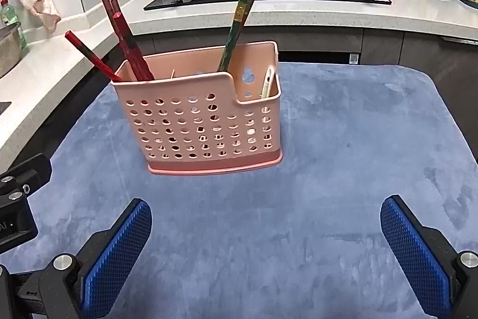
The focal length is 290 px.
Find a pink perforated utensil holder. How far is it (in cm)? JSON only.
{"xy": [202, 121], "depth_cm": 30.9}
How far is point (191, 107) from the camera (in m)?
0.295
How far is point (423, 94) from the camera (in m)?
0.472
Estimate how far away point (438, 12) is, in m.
0.710
